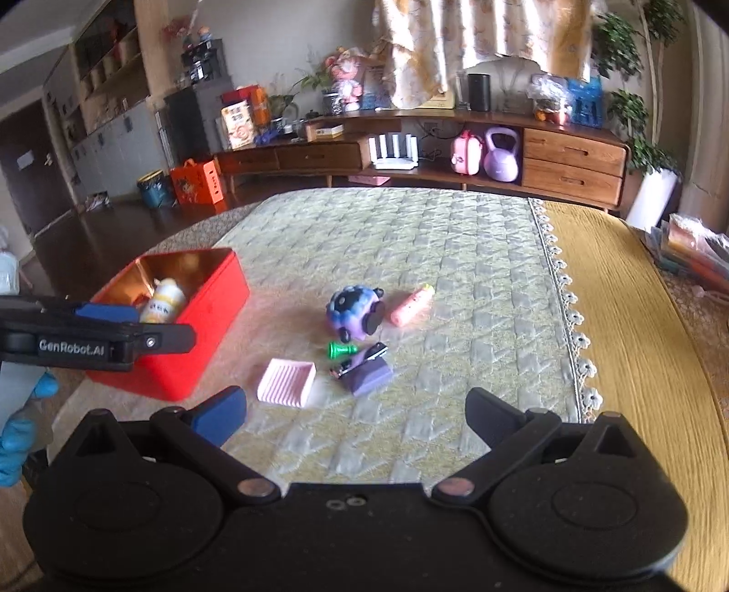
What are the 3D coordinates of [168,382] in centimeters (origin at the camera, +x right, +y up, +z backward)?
(-17.3, -6.5, -27.2)

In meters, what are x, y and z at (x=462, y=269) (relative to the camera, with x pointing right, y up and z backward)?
(0.126, 0.050, -0.396)

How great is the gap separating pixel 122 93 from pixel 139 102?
0.77 metres

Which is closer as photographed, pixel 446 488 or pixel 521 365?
pixel 446 488

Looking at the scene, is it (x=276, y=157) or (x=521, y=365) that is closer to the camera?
(x=521, y=365)

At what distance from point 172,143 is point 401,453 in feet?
9.54

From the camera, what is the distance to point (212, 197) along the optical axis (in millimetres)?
2178

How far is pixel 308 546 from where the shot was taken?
1.67 inches

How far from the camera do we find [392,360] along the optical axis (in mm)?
302

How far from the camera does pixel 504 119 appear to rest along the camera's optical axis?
1.32 meters

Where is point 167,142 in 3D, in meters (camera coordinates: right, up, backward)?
(-1.582, 1.402, -2.250)

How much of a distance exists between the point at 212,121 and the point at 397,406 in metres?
2.50

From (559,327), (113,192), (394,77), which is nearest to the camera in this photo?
(559,327)

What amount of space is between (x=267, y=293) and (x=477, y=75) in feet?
5.52

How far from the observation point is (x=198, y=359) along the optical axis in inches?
12.22

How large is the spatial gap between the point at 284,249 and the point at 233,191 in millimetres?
2139

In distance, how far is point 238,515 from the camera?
0.05 m

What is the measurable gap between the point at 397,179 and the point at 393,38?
0.91 m

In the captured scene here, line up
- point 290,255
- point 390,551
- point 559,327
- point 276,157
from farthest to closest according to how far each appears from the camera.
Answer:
point 276,157 → point 290,255 → point 559,327 → point 390,551

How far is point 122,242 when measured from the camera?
2059 millimetres

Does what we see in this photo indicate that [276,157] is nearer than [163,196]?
Yes

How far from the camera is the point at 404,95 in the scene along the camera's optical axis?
1.57 metres

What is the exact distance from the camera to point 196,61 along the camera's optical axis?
5.987ft
